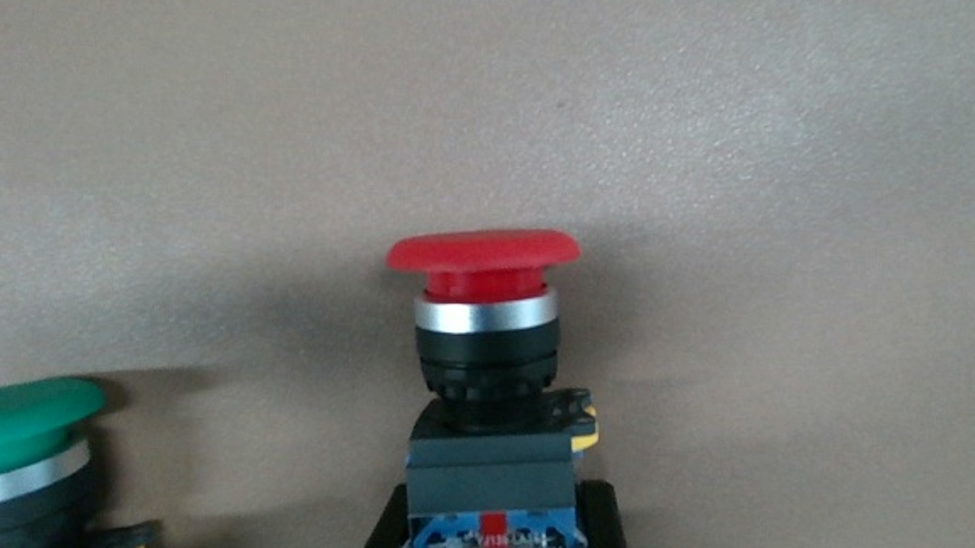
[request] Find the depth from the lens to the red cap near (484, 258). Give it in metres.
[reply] 0.127 metres.
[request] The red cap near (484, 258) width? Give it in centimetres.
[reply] 1.5 centimetres.
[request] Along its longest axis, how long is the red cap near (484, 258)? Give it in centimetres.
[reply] 3.1 centimetres.
